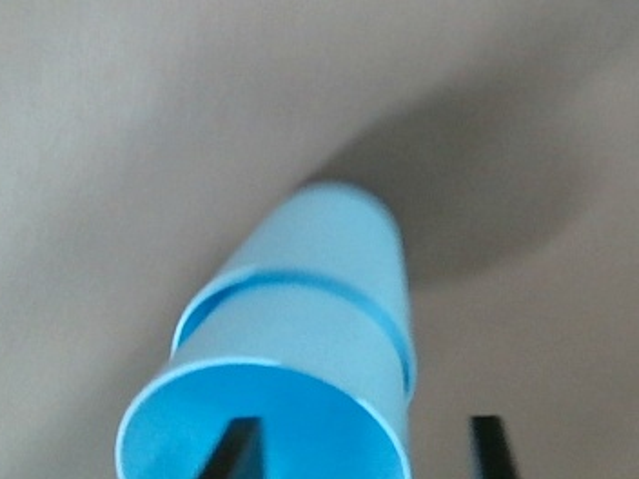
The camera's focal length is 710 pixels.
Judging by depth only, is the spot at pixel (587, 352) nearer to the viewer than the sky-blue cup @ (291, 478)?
No
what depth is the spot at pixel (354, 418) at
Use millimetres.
199 mm.
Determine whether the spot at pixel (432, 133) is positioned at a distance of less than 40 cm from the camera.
Yes
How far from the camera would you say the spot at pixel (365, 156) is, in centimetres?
27.0 cm from the camera.
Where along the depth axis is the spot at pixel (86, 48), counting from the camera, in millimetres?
The depth is 265 mm.
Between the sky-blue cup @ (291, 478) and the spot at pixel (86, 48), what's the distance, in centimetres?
It comes to 17.1 cm.
